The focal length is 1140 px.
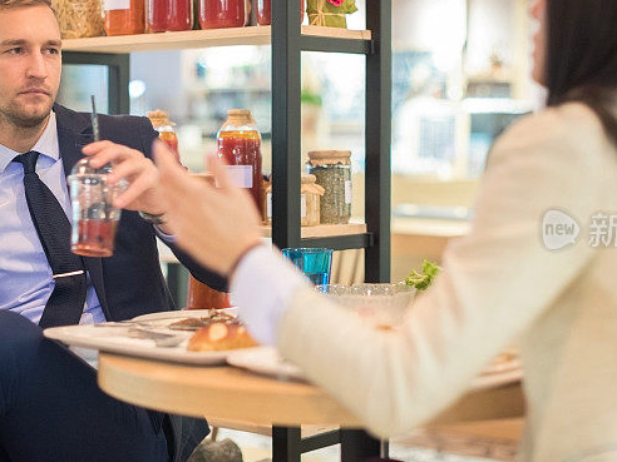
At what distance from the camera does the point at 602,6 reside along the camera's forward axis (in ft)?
4.02

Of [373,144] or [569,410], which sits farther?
[373,144]

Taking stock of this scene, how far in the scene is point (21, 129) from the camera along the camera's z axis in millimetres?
2468

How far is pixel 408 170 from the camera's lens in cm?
1012

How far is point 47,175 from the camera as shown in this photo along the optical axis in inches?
95.9

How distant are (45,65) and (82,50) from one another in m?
1.03

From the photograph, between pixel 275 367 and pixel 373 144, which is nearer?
pixel 275 367

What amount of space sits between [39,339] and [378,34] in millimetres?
1341

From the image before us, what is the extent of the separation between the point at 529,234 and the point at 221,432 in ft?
13.8

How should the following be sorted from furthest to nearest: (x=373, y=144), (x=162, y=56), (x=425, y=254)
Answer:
(x=162, y=56)
(x=425, y=254)
(x=373, y=144)

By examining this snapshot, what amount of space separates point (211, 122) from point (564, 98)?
8.74 m

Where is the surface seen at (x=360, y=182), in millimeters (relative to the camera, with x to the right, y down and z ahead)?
(356, -334, 7766)

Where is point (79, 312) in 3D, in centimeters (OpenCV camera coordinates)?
(-46, 16, 229)

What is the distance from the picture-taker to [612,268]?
118cm

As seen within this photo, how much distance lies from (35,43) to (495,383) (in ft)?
4.99

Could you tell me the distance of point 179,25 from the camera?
300 cm

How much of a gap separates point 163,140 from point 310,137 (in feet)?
21.9

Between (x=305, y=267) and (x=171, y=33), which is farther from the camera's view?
(x=171, y=33)

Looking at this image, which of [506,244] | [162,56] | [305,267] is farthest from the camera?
[162,56]

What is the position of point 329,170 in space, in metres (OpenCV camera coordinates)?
(0.05, -0.15, 2.87)

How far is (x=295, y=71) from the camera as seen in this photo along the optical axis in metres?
2.65

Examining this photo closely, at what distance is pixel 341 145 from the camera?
9.76 m

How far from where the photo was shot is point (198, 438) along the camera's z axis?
2258 mm
